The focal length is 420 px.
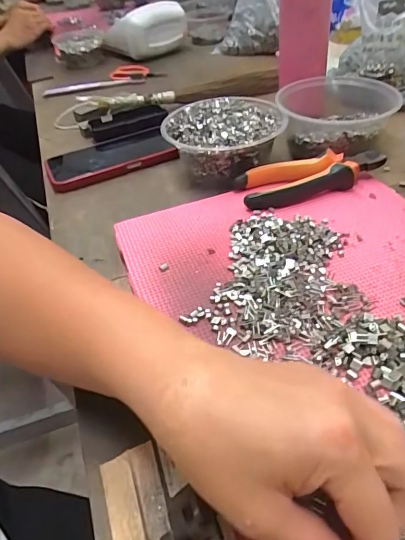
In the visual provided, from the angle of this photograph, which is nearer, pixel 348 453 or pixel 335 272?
pixel 348 453

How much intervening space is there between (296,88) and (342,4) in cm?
35.4

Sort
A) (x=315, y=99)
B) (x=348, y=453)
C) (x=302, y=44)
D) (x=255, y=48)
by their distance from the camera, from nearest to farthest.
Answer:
(x=348, y=453) → (x=302, y=44) → (x=315, y=99) → (x=255, y=48)

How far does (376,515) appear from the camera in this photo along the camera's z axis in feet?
0.522

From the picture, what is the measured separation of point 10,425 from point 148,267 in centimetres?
69.5

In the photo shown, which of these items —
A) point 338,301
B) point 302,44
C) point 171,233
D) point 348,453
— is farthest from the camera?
point 302,44

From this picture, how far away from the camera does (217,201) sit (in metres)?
0.426

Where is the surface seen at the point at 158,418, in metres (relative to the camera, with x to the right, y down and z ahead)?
(-0.019, 0.064, 0.183)

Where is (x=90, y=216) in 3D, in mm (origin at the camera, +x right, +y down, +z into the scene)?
(-121, -59, 453)

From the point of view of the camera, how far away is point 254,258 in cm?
34.9

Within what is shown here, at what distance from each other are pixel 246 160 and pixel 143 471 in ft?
1.030

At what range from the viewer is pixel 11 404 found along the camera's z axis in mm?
1051

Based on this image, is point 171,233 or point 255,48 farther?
point 255,48

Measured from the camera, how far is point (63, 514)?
15.46 inches

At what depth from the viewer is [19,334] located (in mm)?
251

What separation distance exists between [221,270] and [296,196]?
0.122m

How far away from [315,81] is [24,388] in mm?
994

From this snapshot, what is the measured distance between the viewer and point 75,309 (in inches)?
8.86

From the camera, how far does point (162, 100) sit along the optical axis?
2.065ft

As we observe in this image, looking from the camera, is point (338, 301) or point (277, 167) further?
point (277, 167)

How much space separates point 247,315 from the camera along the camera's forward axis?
11.98 inches

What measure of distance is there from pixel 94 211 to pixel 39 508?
0.294m

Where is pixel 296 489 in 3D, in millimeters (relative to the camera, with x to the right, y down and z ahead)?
(37, 87, 167)
